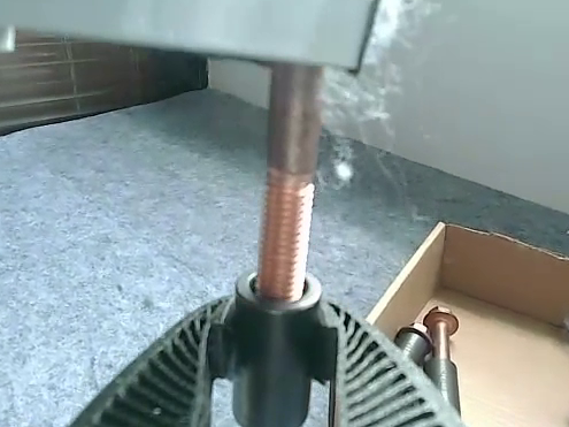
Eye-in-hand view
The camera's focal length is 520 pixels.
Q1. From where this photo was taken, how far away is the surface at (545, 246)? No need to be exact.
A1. ~41 cm.

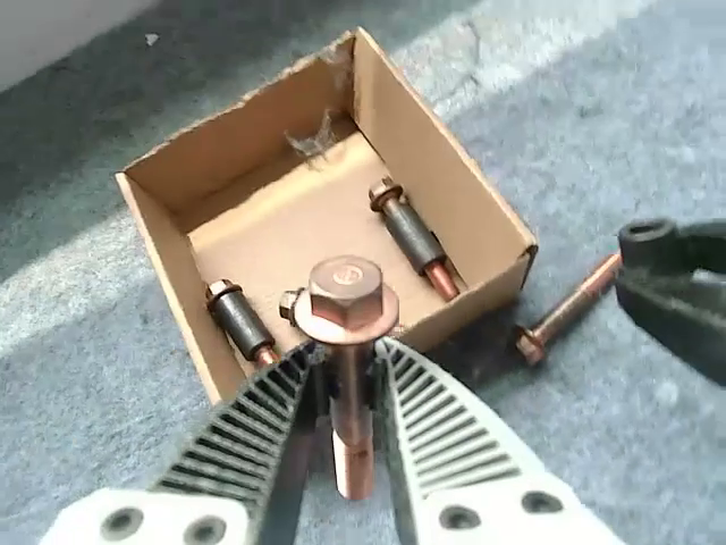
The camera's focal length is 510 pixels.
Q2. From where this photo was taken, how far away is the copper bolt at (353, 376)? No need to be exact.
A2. ~12 cm.

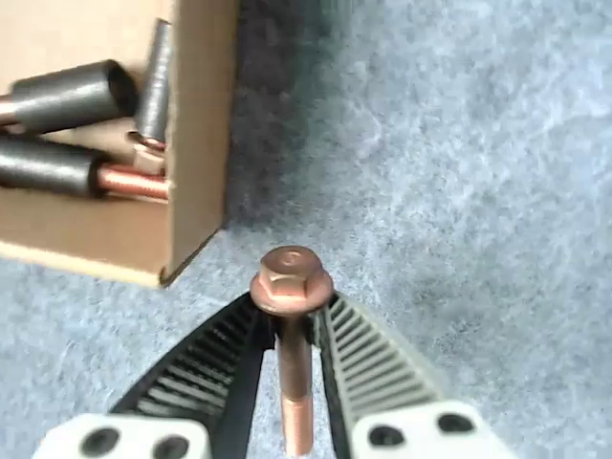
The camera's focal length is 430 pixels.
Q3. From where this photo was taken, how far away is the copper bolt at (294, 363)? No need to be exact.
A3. ~12 cm.

